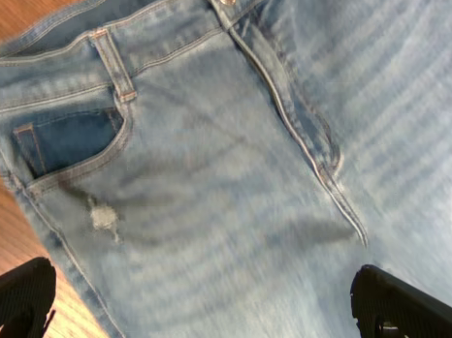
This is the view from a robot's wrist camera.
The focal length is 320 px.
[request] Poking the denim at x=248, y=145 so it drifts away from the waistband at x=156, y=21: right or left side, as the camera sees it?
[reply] left
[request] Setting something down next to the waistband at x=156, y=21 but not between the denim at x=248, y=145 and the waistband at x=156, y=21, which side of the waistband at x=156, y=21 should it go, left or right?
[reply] left
